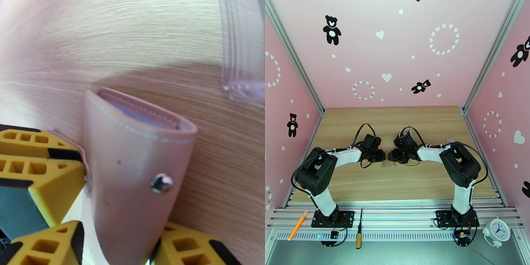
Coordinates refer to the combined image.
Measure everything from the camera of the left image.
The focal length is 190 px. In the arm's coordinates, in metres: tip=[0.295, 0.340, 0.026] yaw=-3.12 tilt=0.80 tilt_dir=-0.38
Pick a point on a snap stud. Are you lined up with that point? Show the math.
Snap stud: pixel (161, 182)
Where the gripper would land if lowered vertically: (116, 227)
Gap right in the picture: about 0.029 m
Gap up in the picture: about 0.041 m
Picture right, in the arm's axes = (cos(yaw), sin(yaw)) = (cos(-3.12), sin(-3.12)) = (-1.000, -0.022)
Picture up, in the arm's axes = (-sin(yaw), cos(yaw)) = (0.022, -1.000)
Move = gap right * picture right + gap up * picture up = 0.029 * (-1.000, -0.022) + 0.041 * (0.022, -1.000) = (-0.028, -0.042) m
Target = tip + move = (0.295, 0.340) + (-0.028, -0.042) = (0.267, 0.298) m
Length of the move = sqrt((-0.028)^2 + (-0.042)^2) = 0.050 m
Lined up (within 0.02 m)? 0.050 >= 0.02, so no
